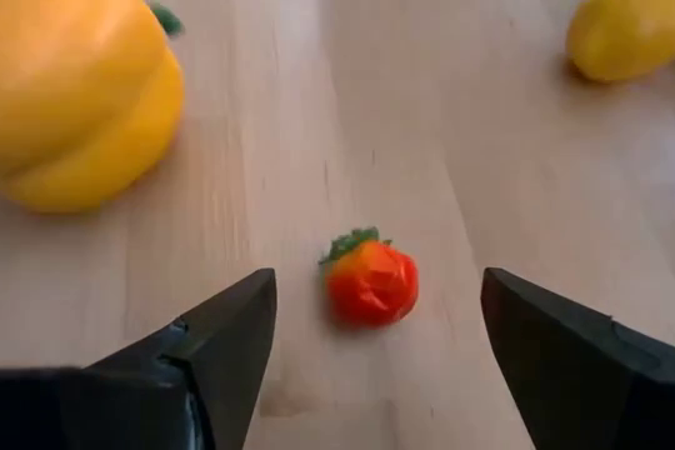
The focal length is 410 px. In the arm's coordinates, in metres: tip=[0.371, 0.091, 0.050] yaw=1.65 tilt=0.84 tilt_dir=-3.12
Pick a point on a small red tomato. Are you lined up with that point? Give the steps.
Small red tomato: pixel (371, 281)
Going straight down, the gripper lands at: (364, 320)
Error right in the picture ≈ 0.002 m
Error up in the picture ≈ 0.011 m
Picture right, in the arm's axes = (cos(yaw), sin(yaw)) = (cos(1.65), sin(1.65)) = (-0.079, 0.997)
Picture up, in the arm's axes = (-sin(yaw), cos(yaw)) = (-0.997, -0.079)
Move = error right × picture right + error up × picture up = 0.002 × (-0.079, 0.997) + 0.011 × (-0.997, -0.079) = (-0.011, 0.001) m
Target = tip + move = (0.371, 0.091) + (-0.011, 0.001) = (0.360, 0.092) m
Distance to move = √((-0.011)² + 0.001²) = 0.011 m
Lined up (within 0.02 m)? 0.011 < 0.02, so yes
